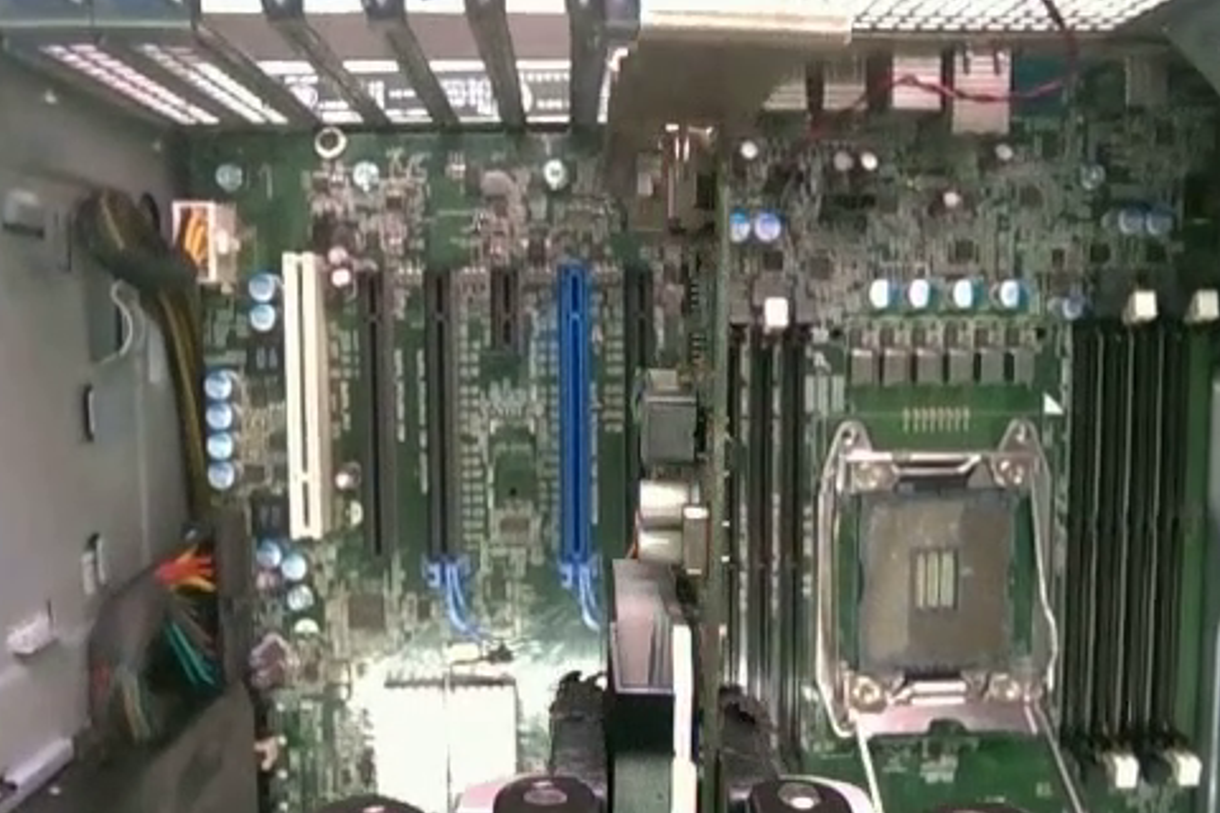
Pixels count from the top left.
Q: width of the square metal CPU socket? Tell me briefly.
A: Best guess: 5 centimetres.
